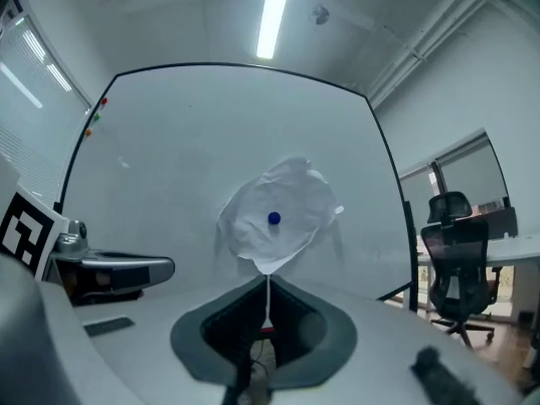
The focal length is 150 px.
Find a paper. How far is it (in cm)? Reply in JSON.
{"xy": [293, 190], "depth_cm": 38.3}
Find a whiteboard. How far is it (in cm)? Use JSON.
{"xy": [179, 137], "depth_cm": 36.3}
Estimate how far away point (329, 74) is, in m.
1.917
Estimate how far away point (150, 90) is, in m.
0.380
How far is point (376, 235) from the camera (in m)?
0.412
